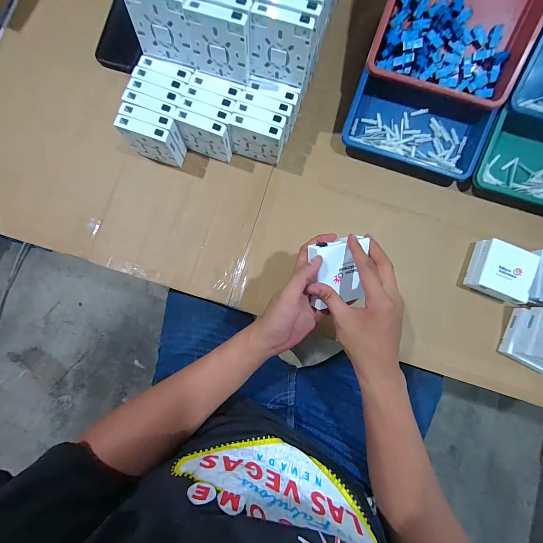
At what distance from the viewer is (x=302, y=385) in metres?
0.44

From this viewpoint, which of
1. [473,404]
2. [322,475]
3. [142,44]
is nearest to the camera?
[322,475]

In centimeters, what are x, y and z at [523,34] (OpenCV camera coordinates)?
(40.0, -37.6, 43.2)

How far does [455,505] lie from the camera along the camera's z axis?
116.9 cm

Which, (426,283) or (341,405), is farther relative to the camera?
(426,283)

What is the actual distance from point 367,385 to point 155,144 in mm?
476

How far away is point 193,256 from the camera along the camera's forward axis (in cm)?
49.2

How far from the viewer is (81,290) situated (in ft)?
3.87

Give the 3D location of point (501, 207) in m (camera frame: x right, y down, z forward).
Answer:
(0.417, -0.115, 0.492)

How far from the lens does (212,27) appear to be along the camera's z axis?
0.37 metres

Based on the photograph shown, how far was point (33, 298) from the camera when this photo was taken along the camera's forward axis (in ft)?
3.93

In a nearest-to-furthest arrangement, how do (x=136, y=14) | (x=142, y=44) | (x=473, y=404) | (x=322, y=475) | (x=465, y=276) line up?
(x=322, y=475) < (x=136, y=14) < (x=142, y=44) < (x=465, y=276) < (x=473, y=404)

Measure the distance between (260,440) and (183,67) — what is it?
560mm

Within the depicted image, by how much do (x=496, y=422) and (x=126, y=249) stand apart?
1.55 metres

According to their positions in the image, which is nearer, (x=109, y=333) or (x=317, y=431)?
(x=317, y=431)

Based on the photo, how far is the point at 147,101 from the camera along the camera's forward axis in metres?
0.43

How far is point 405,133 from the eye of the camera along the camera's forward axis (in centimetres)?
50.4

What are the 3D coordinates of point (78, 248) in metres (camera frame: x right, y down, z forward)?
(-0.347, -0.042, 0.489)

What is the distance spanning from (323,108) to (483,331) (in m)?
0.51

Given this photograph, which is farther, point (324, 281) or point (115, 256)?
point (115, 256)

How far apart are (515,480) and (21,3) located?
2.15 metres

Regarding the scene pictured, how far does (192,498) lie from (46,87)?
0.71m

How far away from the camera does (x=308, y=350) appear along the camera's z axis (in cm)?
116.1
